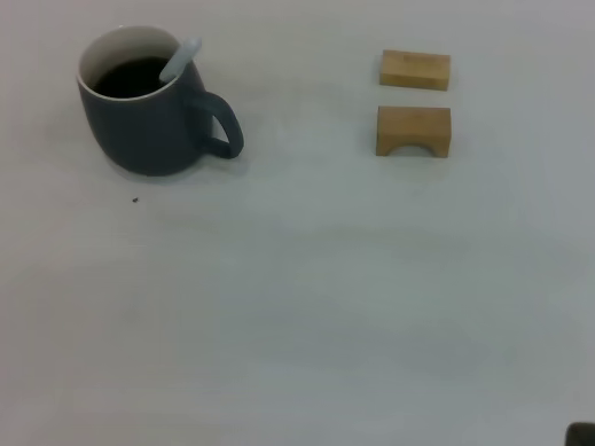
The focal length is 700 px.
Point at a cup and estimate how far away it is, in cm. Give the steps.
Pixel: (143, 126)
Endpoints: (94, 133), (201, 80)
Apparent size = √((201 - 94)² + (133 - 80)²) = 119 px
Real size ≈ 9.1 cm
Depth = focal length · real size / apparent size = 700 · 9.1 / 119 = 53.5 cm
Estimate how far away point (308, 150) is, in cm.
59.0
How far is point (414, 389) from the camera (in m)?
0.488
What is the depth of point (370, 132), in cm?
60.1
